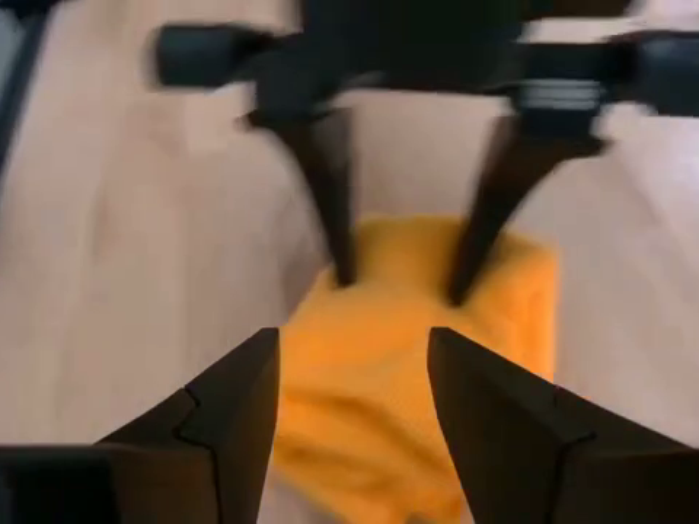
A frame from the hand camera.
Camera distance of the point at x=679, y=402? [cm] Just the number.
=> 18.6
